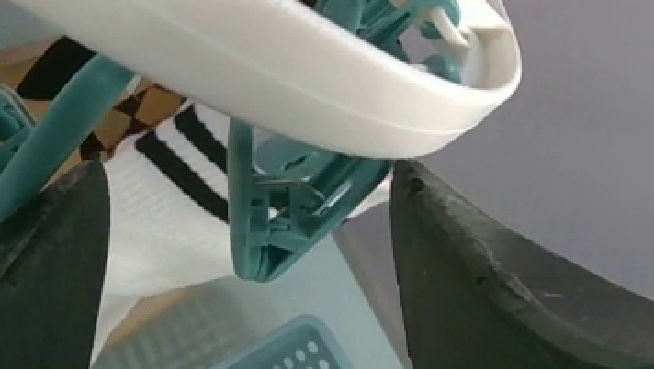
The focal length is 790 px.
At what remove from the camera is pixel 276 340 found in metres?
0.59

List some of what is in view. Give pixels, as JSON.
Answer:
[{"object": "striped white sock", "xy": [164, 175]}, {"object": "teal clip", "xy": [293, 193]}]

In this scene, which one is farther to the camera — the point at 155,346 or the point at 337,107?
the point at 155,346

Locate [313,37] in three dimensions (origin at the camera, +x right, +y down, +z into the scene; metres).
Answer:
(-0.002, -0.020, 0.108)

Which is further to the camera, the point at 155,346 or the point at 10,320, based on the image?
the point at 155,346

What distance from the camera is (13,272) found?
9.2 cm

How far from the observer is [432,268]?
11.5cm

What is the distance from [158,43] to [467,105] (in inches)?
2.50

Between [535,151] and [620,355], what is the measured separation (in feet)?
2.10

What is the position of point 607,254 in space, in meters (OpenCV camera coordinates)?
(0.221, 0.053, 0.659)

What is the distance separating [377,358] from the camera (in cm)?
73.2

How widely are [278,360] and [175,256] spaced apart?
343mm

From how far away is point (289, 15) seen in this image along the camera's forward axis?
0.343 feet

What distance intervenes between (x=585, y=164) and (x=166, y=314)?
0.35m

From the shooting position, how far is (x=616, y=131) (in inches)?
24.98

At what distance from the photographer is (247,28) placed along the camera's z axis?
103 mm

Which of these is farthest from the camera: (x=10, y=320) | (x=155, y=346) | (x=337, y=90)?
(x=155, y=346)

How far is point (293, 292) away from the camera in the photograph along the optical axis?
714 mm
